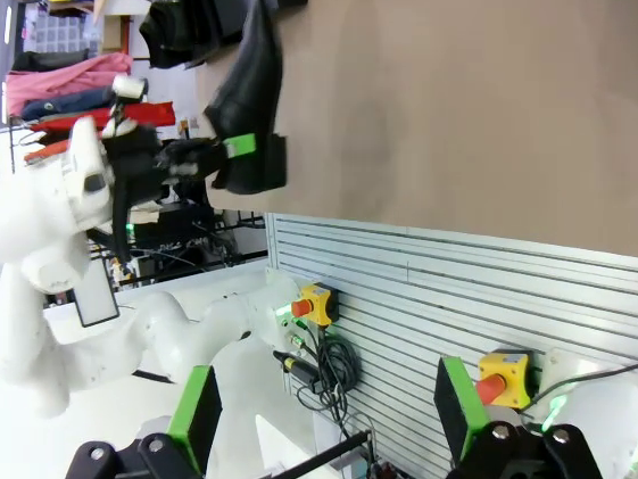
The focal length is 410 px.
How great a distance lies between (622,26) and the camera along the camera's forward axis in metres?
0.274

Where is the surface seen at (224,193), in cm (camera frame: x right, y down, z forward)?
(-24.0, -11.6, 102.5)

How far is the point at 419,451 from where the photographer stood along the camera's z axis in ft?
2.619

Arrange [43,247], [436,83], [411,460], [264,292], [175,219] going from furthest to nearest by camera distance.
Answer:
[175,219]
[264,292]
[411,460]
[436,83]
[43,247]

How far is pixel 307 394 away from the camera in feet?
3.646

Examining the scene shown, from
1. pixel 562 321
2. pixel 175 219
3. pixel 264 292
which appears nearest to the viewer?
pixel 562 321

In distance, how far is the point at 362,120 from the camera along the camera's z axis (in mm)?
590

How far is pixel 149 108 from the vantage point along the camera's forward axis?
1.962 meters

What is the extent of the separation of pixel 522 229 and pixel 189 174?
0.378 meters

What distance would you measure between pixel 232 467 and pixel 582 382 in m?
1.123

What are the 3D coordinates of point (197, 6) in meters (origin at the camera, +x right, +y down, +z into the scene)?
(-0.257, -0.497, 0.754)

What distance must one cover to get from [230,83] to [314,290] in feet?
1.858

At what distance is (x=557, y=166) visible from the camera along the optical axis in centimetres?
37.1

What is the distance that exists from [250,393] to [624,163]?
3.915 feet

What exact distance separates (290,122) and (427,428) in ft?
2.183

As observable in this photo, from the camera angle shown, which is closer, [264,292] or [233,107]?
[233,107]

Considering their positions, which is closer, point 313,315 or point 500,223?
point 500,223

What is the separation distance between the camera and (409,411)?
0.809 metres

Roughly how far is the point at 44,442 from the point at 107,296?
0.490 metres

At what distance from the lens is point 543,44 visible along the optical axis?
0.350m

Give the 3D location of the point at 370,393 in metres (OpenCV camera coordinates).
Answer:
(0.119, 0.356, 0.907)

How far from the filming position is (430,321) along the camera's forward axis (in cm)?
73.1

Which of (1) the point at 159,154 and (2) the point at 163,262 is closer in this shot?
(1) the point at 159,154
